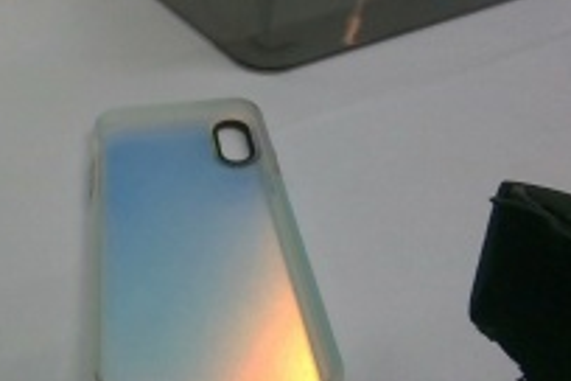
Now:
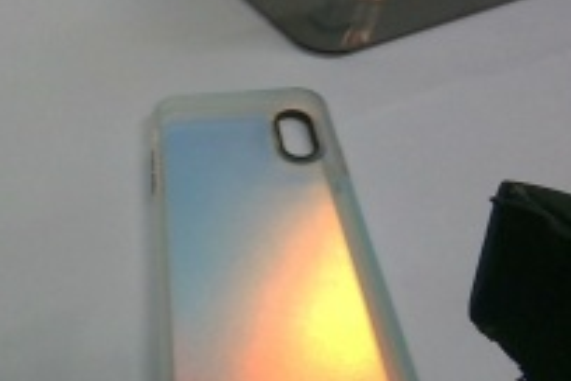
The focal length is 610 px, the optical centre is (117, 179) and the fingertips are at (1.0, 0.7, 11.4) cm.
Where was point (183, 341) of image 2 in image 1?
[112, 328]
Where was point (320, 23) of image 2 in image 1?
[260, 43]
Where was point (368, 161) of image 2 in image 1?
[302, 164]
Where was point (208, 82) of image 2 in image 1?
[151, 97]
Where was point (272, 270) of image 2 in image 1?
[205, 263]
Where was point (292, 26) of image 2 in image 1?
[234, 47]
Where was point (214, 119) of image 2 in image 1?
[154, 129]
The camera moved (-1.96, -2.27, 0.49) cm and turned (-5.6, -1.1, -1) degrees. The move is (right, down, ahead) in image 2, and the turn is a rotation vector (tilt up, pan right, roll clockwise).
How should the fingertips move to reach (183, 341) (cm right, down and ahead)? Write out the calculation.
In image 1: (112, 328)
Lens distortion: small
Corrected for the turn = (112, 328) rotated by (5.6, 1.1, 1) degrees = (122, 266)
Disparity in y = 266 − 341 = -75 px
Pixels from centre = 266 − 179 = 87 px
Depth = (focal length × move down − pixels from centre × move ahead) / disparity = (610 × (-2.27) − 87 × 0.49) / (-75) = (-1384.7 − 42.63) / (-75) = -1427.33 / (-75) = 19.0 cm
Right of the camera = (x − centre x) × depth / focal length = (183 − 117) × 19.0 / 610 = 2.1 cm
Down from the camera = (y − centre y) × depth / focal length = (341 − 179) × 19.0 / 610 = 5.0 cm
From the fingertips = (right, down, depth) − fingertips = (2.1, 5.0, 19.0) − (1.0, 0.7, 11.4) = (1.1, 4.3, 7.6) cm
If I closed now, would that point be between the fingertips? no
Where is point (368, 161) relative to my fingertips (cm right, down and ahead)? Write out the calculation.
In image 1: (302, 164)
Lens distortion: small
Corrected for the turn = (302, 164) rotated by (5.6, 1.1, 1) degrees = (317, 107)
Disparity in y = 107 − 161 = -54 px
Pixels from centre = 107 − 179 = -72 px
Depth = (focal length × move down − pixels from centre × move ahead) / disparity = (610 × (-2.27) − (-72) × 0.49) / (-54) = (-1384.7 − (-35.28)) / (-54) = -1349.42 / (-54) = 25.0 cm
Right of the camera = (x − centre x) × depth / focal length = (368 − 117) × 25.0 / 610 = 10.3 cm
Down from the camera = (y − centre y) × depth / focal length = (161 − 179) × 25.0 / 610 = -0.7 cm
From the fingertips = (right, down, depth) − fingertips = (10.3, -0.7, 25.0) − (1.0, 0.7, 11.4) = (9.3, -1.4, 13.6) cm
If I closed now, would that point be between the fingertips? no
